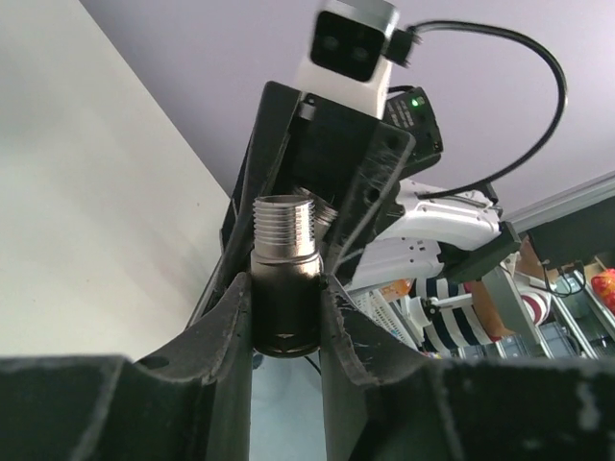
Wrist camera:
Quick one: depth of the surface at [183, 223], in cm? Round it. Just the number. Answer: 64
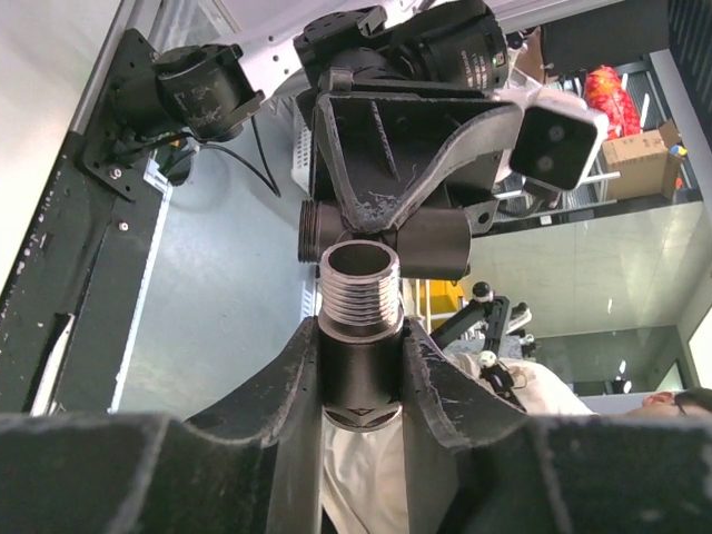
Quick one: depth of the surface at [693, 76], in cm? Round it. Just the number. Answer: 398
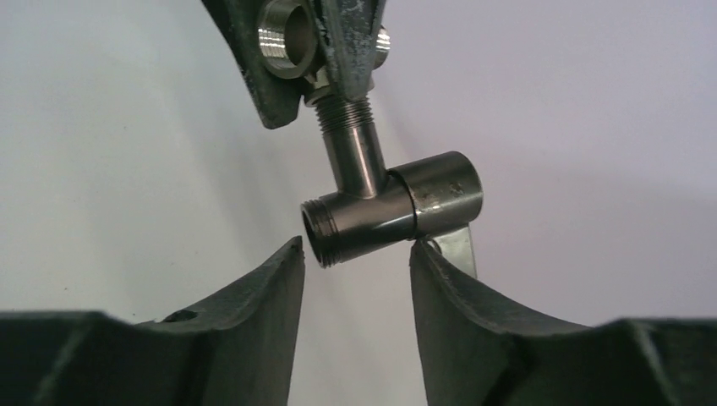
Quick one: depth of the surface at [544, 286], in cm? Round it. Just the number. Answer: 64
